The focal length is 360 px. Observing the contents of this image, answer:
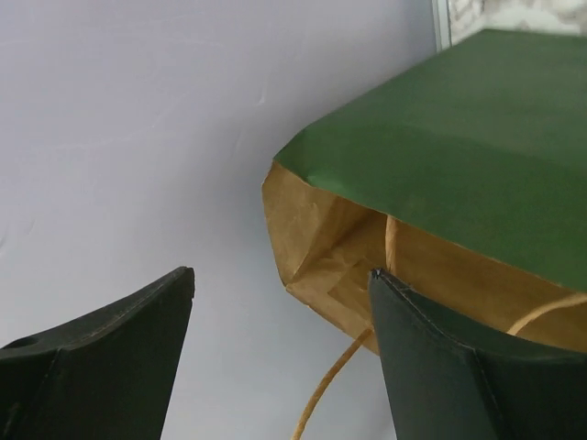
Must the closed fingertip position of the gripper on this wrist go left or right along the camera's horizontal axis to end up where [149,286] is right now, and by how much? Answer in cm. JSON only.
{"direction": "left", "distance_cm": 3.9}

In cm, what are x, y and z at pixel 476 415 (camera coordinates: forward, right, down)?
(6.4, 3.3, 3.5)

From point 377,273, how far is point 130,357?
0.281 feet

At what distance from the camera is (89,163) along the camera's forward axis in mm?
197

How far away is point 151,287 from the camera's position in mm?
110

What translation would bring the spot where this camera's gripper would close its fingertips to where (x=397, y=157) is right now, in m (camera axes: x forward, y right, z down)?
(0.018, 0.054, -0.050)

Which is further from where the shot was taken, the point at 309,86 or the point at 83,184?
the point at 309,86

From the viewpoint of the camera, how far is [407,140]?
0.173 metres

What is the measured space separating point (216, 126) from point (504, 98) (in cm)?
17.6

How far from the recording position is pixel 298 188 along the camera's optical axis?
8.97 inches

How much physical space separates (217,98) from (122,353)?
192mm

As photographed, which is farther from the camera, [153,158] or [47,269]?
[153,158]

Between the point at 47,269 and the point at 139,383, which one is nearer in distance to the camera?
the point at 139,383

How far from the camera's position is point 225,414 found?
0.294 m

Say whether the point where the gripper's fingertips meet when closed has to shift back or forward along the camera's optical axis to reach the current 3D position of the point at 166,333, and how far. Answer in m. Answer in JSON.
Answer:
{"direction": "back", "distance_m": 0.034}

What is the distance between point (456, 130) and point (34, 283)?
0.758ft

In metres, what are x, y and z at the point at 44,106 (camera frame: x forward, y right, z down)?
(0.179, -0.127, -0.059)

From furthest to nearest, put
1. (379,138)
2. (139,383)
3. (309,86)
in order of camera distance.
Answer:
(309,86), (379,138), (139,383)

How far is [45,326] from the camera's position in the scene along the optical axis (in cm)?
19.5

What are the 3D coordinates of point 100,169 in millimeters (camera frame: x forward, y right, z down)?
(201, -110, -31)

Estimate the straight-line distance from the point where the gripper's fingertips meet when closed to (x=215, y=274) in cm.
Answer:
13.0

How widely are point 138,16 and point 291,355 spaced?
28.9 centimetres

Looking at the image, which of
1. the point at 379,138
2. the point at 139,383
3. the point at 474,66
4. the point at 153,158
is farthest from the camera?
the point at 474,66

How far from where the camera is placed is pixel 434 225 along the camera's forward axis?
0.456 ft

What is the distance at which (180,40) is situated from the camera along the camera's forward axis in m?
0.216

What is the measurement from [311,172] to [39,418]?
0.464 ft

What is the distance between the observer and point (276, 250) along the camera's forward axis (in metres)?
0.230
